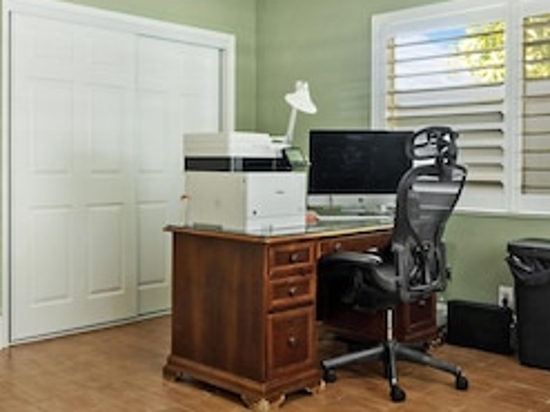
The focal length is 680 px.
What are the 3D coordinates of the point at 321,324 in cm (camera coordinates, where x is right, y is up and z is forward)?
(29, -75, 439)

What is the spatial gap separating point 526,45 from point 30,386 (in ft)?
11.0

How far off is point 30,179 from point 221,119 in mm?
1712

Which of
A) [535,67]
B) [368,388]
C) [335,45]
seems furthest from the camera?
[335,45]

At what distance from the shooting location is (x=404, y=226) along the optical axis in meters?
3.26

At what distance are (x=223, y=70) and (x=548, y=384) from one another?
127 inches

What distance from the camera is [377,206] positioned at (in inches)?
166

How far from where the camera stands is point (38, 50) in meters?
4.15

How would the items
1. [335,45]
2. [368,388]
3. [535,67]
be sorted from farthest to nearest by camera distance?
[335,45] → [535,67] → [368,388]

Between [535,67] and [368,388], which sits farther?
[535,67]

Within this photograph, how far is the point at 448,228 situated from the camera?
441 centimetres

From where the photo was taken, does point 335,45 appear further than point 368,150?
Yes

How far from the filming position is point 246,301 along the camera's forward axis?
3.15 m

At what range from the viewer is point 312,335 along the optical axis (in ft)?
10.8

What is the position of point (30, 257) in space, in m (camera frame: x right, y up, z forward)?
(-1.53, -0.32, 4.16)

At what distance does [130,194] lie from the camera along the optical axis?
15.5ft

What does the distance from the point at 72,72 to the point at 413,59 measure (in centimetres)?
224

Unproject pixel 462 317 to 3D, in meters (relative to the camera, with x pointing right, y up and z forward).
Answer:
(1.12, -0.67, 4.21)

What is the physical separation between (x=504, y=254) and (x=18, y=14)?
3284 mm

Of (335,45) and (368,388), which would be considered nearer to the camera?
(368,388)

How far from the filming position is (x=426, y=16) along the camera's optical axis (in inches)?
176

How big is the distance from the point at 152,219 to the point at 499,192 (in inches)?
92.4

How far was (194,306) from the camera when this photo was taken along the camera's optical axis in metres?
3.40
